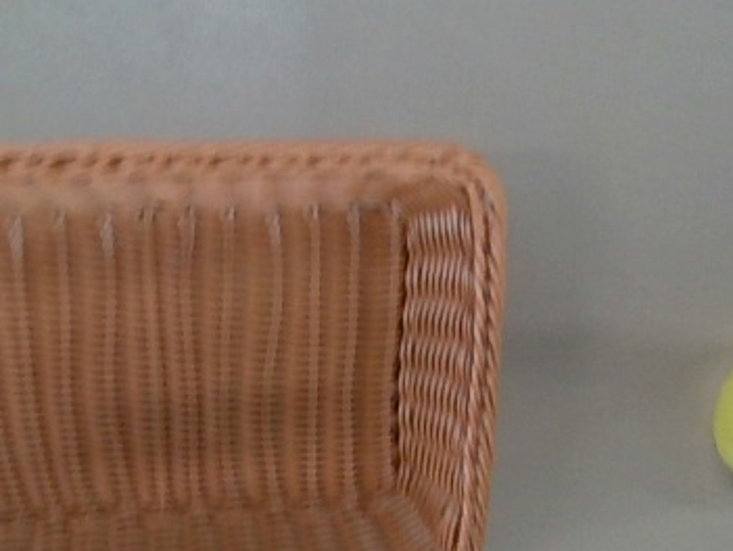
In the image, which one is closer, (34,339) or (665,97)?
(34,339)

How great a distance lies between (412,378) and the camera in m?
0.45

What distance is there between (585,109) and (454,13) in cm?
8.8

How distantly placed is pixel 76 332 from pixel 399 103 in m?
0.21

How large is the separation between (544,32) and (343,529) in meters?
0.29

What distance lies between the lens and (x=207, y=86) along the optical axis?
0.41 m

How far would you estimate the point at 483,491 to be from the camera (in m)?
0.42

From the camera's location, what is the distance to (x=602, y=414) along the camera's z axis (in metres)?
0.49

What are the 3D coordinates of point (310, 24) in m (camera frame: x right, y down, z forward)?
(-0.029, -0.123, 0.411)

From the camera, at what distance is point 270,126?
419mm

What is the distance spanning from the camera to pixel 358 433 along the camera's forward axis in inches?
18.22

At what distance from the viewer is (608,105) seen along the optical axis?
45.3 centimetres

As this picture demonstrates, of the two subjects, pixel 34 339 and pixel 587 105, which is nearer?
pixel 34 339

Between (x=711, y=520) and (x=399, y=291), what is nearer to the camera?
(x=399, y=291)

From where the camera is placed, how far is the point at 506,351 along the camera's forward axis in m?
0.47

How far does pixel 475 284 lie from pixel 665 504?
0.23 m

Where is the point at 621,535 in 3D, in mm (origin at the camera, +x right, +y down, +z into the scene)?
(160, 165, 516)
